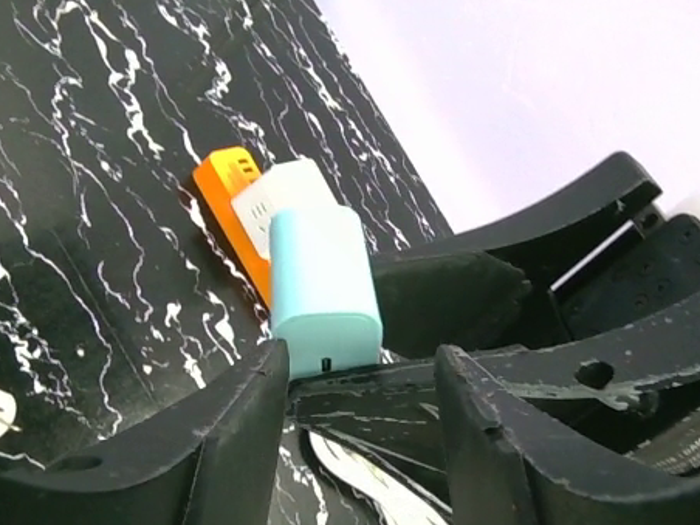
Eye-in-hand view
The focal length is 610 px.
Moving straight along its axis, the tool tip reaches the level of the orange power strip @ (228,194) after 32.2 cm.
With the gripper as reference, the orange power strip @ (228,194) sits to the left.
